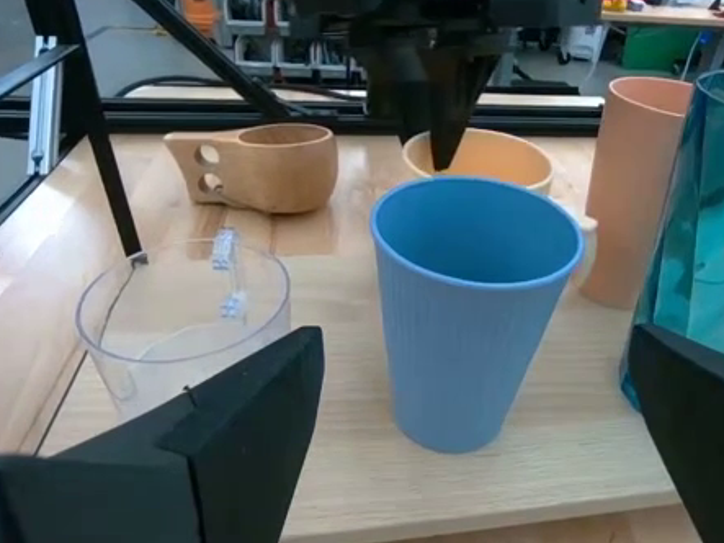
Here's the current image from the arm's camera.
1. If the blue cup seen at <478, 242> and the tan mug seen at <267, 169> got mixed up and traded places, where would the tan mug seen at <267, 169> sit relative to the blue cup seen at <478, 242> afterward, right or left?
Right
2. Looking at this photo, which side of the blue cup seen at <478, 242> holds the tan mug seen at <267, 169>, left or right?
Left
